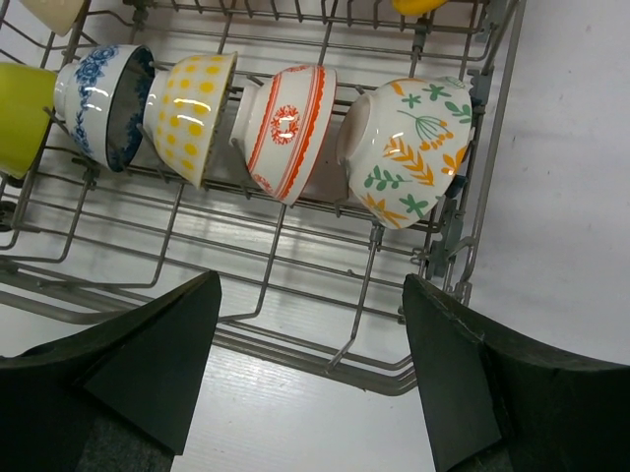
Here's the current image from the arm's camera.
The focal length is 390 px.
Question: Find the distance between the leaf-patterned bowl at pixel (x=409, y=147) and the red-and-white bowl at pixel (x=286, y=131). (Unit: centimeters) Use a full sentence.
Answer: Taking depth into account, the leaf-patterned bowl at pixel (x=409, y=147) and the red-and-white bowl at pixel (x=286, y=131) are 8.4cm apart.

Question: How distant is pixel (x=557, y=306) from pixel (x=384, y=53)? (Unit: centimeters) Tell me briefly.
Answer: distance from pixel (x=384, y=53) to pixel (x=557, y=306) is roughly 28.3cm

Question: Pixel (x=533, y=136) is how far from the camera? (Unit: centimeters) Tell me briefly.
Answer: Measured from the camera, pixel (x=533, y=136) is 36.4cm away.

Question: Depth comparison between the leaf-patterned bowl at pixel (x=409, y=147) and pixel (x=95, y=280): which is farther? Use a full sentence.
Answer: Of the pair the leaf-patterned bowl at pixel (x=409, y=147) and pixel (x=95, y=280), the one farther out is pixel (x=95, y=280).

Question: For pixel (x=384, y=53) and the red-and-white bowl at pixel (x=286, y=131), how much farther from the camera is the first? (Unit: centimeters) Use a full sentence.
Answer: Pixel (x=384, y=53) is farther from the camera than the red-and-white bowl at pixel (x=286, y=131) by 10.7cm.

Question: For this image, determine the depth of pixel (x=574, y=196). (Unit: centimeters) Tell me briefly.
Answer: The z-distance from the camera to pixel (x=574, y=196) is 34.9cm.

